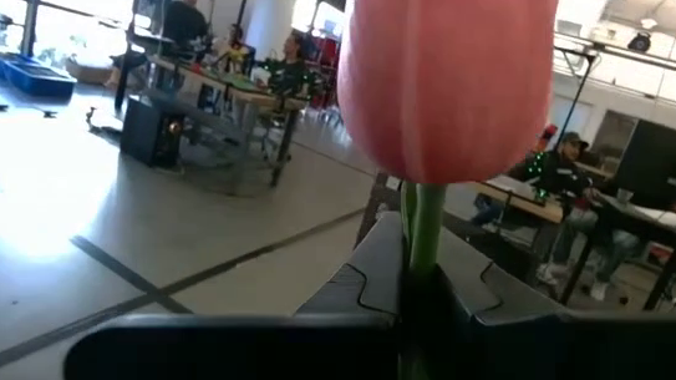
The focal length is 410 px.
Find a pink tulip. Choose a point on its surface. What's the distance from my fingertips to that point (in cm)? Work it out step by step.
Where the fingertips would meet: at (413, 232), depth: about 10.9 cm
Pink tulip: at (446, 55), depth: about 6.9 cm
Ahead = object depth - fingertip depth = 6.9 - 10.9 = -4.0 cm
Right of the fingertips: about 0.2 cm
Down from the fingertips: about -3.7 cm
Straight-line distance = sqrt(ahead^2 + right^2 + down^2) = sqrt((-4.0)^2 + 0.2^2 + (-3.7)^2) = 5.5 cm
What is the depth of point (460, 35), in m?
0.068
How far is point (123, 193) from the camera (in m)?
2.691
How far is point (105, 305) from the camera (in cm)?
170.5
